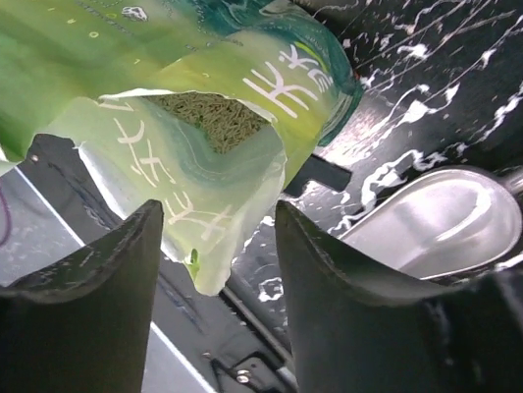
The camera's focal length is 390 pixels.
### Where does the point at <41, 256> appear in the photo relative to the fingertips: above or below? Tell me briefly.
The point at <41, 256> appears below the fingertips in the photo.

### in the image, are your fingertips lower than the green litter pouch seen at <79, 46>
Yes.

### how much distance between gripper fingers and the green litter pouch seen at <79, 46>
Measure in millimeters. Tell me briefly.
The separation between the fingertips and the green litter pouch seen at <79, 46> measures 100 millimeters.

